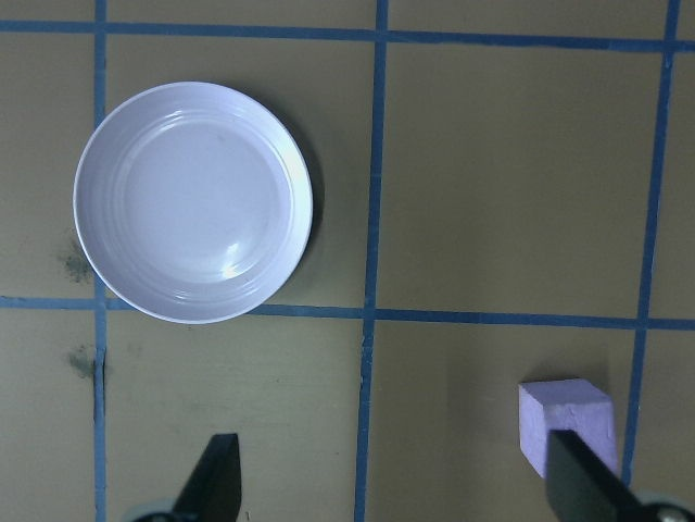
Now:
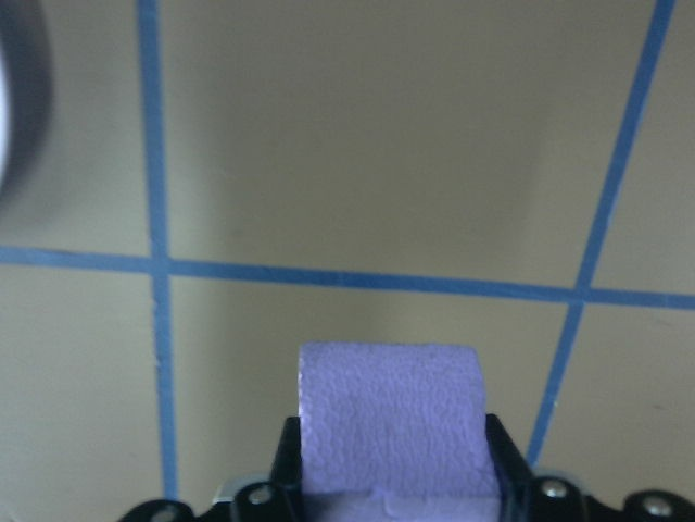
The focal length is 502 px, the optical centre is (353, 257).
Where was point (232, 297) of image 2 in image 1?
[413, 332]
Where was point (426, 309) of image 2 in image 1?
[538, 337]
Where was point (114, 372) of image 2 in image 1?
[335, 388]
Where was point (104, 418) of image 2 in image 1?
[325, 424]
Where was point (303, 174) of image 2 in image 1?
[456, 252]
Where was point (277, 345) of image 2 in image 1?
[441, 366]
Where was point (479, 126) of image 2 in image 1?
[559, 218]
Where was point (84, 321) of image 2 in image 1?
[320, 352]
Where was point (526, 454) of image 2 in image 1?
[625, 452]
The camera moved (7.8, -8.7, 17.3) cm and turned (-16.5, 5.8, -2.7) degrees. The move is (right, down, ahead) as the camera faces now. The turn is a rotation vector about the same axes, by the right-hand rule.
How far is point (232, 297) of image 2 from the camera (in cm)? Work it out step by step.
Same point in image 1: (413, 332)
Lens distortion: small
Without the rotation = (413, 332) rotated by (16.5, -5.8, 2.7) degrees = (361, 188)
Disparity in x = 361 - 232 = 129 px
Pixels from centre = 361 - 353 = 8 px
Depth = (focal length * move right - pixels from centre * move ahead) / disparity = (502 * 7.8 - 8 * 17.3) / 129 = (3915.6 - 138.4) / 129 = 3777.2 / 129 = 29.3 cm
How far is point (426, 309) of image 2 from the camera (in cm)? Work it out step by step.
Same point in image 1: (538, 337)
Lens distortion: small
Without the rotation = (538, 337) rotated by (16.5, -5.8, 2.7) degrees = (481, 198)
Disparity in y = 198 - 309 = -111 px
Pixels from centre = 198 - 257 = -59 px
Depth = (focal length * move down - pixels from centre * move ahead) / disparity = (502 * (-8.7) - (-59) * 17.3) / (-111) = (-4367.4 - (-1020.7)) / (-111) = -3346.7 / (-111) = 30.2 cm
